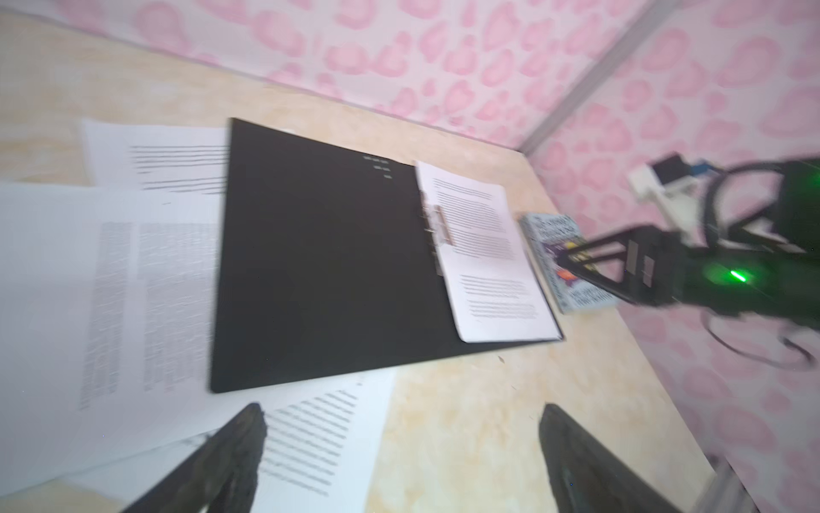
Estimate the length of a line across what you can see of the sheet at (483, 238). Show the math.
True size ~ 29.8 cm
Edges: (467, 178), (511, 340)
Size in pixels = sqrt((511 - 467)**2 + (340 - 178)**2) = 168 px
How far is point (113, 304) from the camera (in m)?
0.222
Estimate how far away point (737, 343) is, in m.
0.507
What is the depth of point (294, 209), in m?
0.342
